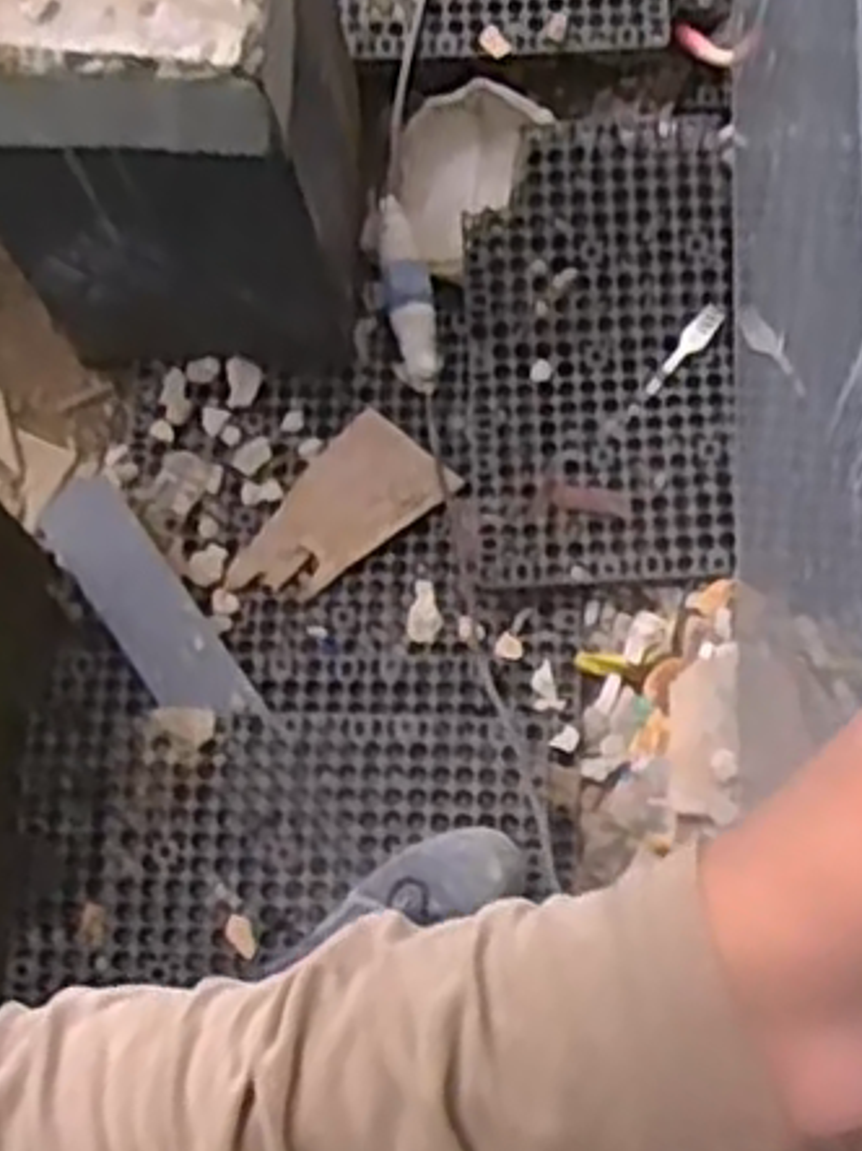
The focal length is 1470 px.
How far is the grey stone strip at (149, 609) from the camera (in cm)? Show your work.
Opposite edges: (62, 484), (225, 720)
Real span ≈ 29.0 cm
Apparent span = √((225 - 62)² + (720 - 484)²) = 287 px
Depth = focal length · real span / apparent span = 1470 · 29.0 / 287 = 148.5 cm
